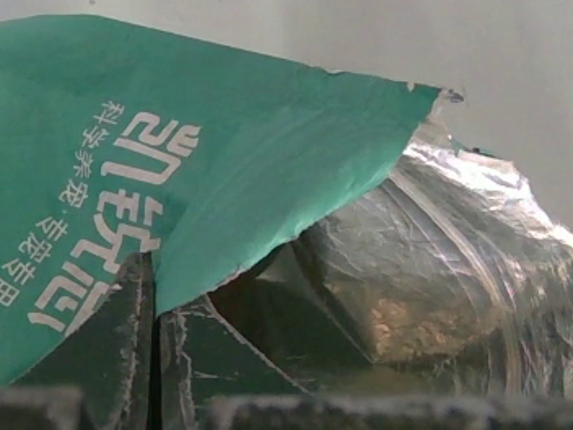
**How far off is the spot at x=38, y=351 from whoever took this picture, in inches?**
Maybe 4.8 inches.

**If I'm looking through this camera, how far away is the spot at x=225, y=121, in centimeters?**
I'd say 12.9 centimeters.

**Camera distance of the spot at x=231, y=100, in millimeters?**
131 millimeters.

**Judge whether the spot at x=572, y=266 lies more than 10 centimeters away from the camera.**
yes

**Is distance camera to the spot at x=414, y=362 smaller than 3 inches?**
no

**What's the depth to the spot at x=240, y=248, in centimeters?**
Close to 11.2 centimeters.

